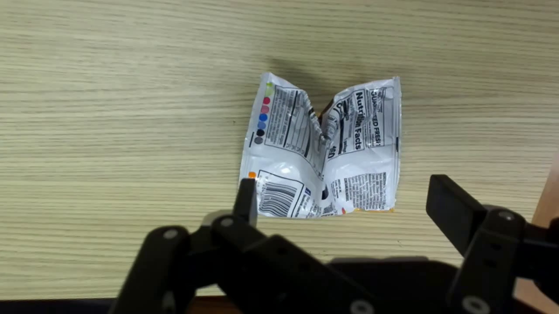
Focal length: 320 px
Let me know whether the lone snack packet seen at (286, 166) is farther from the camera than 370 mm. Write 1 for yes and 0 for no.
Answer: 0
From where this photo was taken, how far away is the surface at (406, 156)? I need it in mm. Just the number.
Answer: 262
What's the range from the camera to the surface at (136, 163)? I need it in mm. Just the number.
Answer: 251
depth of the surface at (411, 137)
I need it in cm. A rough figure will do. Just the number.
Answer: 25
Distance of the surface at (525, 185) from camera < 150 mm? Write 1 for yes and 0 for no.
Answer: 0
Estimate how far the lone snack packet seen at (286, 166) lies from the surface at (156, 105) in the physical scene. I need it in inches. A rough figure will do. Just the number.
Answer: 4
